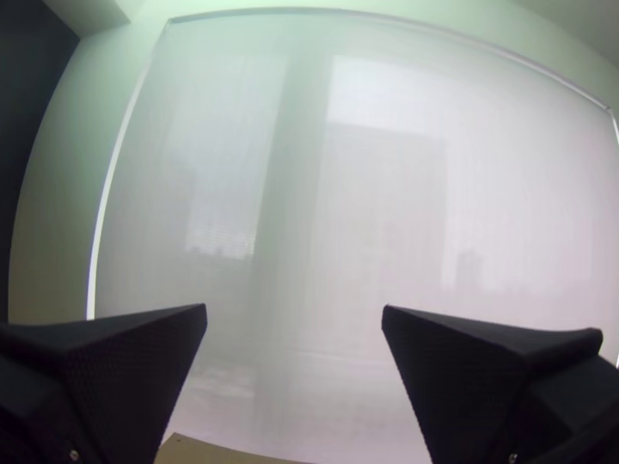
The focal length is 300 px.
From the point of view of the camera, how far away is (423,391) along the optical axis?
0.254ft

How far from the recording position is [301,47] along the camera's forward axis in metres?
0.771

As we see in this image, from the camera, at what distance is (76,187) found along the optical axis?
0.746 m

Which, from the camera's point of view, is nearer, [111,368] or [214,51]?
[111,368]

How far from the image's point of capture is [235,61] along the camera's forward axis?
0.776 metres

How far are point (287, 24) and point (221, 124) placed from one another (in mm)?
424

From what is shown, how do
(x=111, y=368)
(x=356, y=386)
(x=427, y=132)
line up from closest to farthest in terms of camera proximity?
1. (x=111, y=368)
2. (x=356, y=386)
3. (x=427, y=132)

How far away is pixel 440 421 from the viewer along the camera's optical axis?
66 millimetres

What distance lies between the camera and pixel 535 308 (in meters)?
0.626

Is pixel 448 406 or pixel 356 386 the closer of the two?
pixel 448 406

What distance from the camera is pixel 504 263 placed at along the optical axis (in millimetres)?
648

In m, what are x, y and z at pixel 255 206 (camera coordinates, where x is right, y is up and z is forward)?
(-0.127, 0.060, 0.694)

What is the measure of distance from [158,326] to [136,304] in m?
0.743

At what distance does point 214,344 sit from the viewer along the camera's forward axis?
0.642 m

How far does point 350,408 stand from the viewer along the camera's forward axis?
0.605m

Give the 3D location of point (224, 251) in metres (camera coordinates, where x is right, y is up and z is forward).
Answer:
(-0.199, -0.045, 0.679)

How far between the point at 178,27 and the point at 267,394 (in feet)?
4.014

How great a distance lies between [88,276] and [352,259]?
2.485ft

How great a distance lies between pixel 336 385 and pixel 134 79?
112.2 cm

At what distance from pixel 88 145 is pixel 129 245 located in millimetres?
425

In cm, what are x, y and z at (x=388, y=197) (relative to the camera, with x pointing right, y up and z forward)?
(18.7, 8.3, 68.6)

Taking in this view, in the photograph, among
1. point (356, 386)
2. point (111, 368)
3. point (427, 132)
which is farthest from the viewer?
point (427, 132)

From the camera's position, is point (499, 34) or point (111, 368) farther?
point (499, 34)
